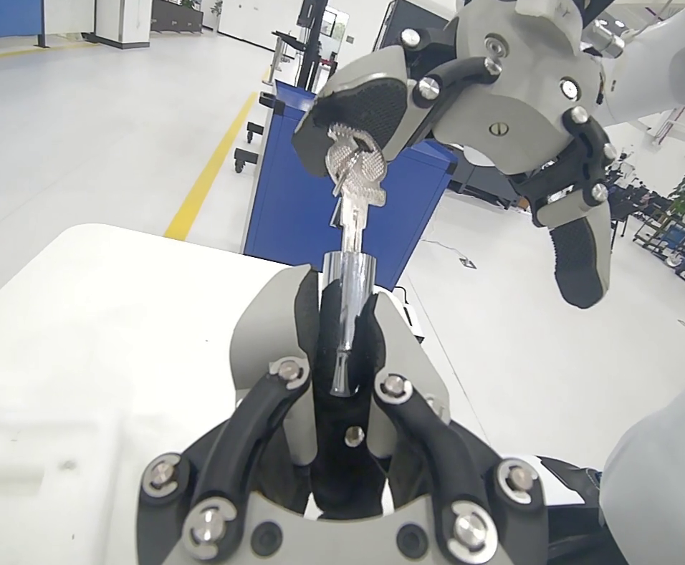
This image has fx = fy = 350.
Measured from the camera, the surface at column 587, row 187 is 148 mm away.
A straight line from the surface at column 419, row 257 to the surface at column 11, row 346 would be 2405 mm long.
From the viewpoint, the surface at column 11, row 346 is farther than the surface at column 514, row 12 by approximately 204 mm.
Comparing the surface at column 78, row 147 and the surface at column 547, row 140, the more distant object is the surface at column 78, row 147.
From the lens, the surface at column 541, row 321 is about 2315 mm away.
